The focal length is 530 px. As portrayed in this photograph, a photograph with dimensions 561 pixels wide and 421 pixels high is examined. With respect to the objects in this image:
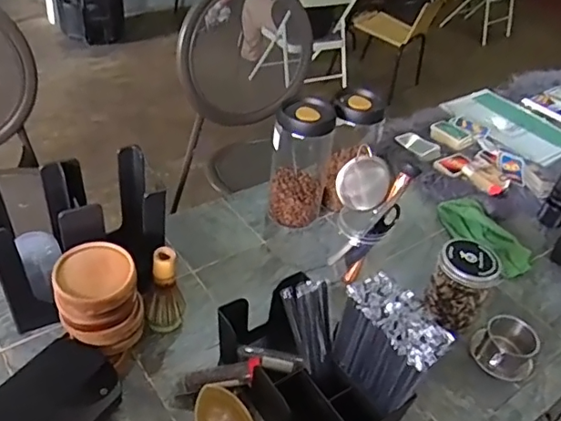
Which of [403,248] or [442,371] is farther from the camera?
[403,248]

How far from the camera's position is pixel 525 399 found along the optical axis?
78.0cm

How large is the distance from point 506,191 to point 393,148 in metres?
0.278

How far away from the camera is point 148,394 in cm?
70.7

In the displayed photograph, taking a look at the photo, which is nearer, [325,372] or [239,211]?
[325,372]

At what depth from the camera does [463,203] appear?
1.081 metres

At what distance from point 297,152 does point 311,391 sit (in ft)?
1.593

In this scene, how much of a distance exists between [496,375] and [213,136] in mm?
2107

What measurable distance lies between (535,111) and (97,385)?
1372 mm

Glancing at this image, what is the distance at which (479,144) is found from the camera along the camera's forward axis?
1.289m

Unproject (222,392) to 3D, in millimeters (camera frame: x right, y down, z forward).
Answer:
(-76, 237, 686)

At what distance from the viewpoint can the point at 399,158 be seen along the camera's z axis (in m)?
1.269

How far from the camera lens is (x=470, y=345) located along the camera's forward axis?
2.717 ft

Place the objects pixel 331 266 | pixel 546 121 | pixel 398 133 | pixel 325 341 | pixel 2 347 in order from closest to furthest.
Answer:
1. pixel 325 341
2. pixel 2 347
3. pixel 331 266
4. pixel 398 133
5. pixel 546 121

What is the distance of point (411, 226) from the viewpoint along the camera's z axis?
1.073 metres

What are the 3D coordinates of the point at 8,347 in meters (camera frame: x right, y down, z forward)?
(-0.385, 0.194, 0.743)

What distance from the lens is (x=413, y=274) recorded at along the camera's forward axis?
1043 millimetres

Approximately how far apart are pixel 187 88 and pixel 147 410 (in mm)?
994

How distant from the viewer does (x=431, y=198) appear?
44.39 inches

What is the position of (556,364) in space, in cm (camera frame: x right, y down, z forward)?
(43.8, 24.4, 83.5)

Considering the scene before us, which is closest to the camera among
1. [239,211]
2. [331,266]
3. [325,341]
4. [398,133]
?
[325,341]

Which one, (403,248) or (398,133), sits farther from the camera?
(398,133)

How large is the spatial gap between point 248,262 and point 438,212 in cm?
43.6
